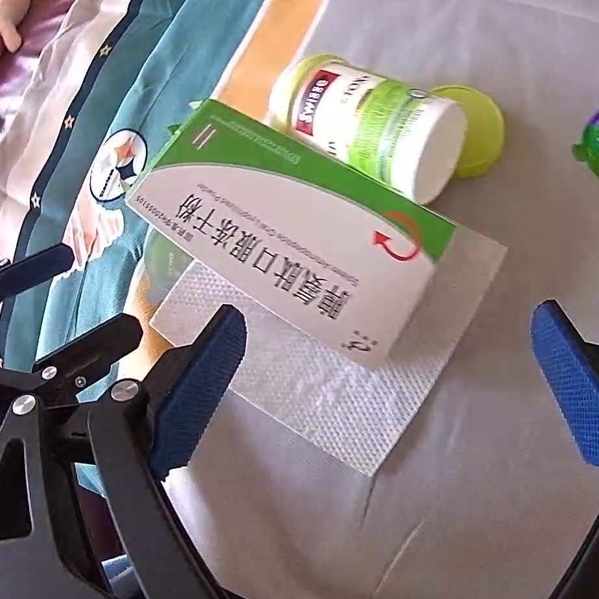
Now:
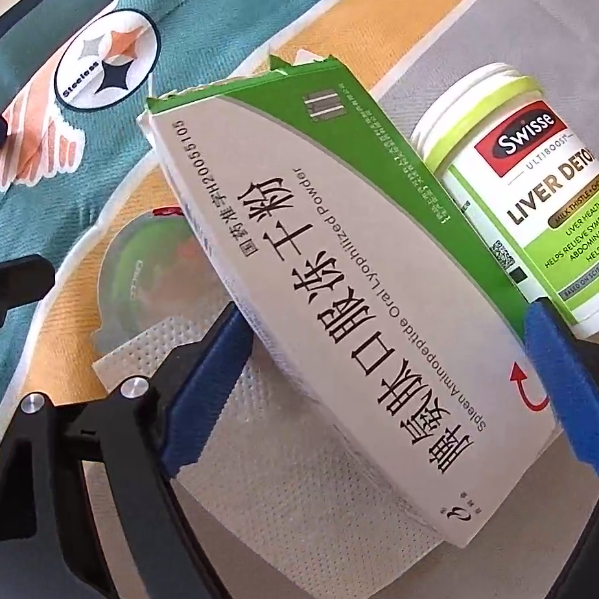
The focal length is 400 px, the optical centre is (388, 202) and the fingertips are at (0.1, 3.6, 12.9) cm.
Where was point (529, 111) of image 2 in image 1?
[315, 78]
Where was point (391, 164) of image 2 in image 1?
[254, 147]
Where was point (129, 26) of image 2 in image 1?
[123, 140]
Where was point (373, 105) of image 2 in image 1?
[240, 116]
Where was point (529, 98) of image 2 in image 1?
[316, 69]
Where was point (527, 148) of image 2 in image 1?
[319, 97]
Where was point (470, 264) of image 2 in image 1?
[322, 180]
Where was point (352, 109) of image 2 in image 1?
[222, 127]
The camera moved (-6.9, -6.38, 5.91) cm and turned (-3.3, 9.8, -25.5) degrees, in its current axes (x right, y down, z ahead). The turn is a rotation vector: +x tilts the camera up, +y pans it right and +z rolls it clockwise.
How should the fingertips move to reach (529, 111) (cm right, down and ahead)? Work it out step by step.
In image 1: (315, 78)
Lens distortion: small
With the camera's turn undone = (315, 78) rotated by (3.3, -9.8, 25.5) degrees = (312, 12)
Disparity in x = 312 - 529 = -217 px
Pixels from centre = 312 - 388 = -76 px
Depth = (focal length * move right - pixels from centre * move ahead) / disparity = (400 * (-6.9) - (-76) * 5.91) / (-217) = (-2760 - (-449.16)) / (-217) = -2310.84 / (-217) = 10.6 cm
Right of the camera: about 4.0 cm
Down from the camera: about -2.6 cm
Offset = (right, down, depth) - fingertips = (4.0, -2.6, 10.6) - (0.1, 3.6, 12.9) = (3.9, -6.2, -2.3) cm
Is that point where the fingertips would close? no
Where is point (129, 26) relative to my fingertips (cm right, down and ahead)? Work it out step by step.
In image 1: (123, 140)
Lens distortion: too large to triangulate
Estimated depth: about 15.1 cm
Right of the camera: about -12.6 cm
Down from the camera: about -8.6 cm
Offset = (right, down, depth) - fingertips = (-12.6, -8.6, 15.1) - (0.1, 3.6, 12.9) = (-12.7, -12.2, 2.2) cm
Is that point where the fingertips would close? no
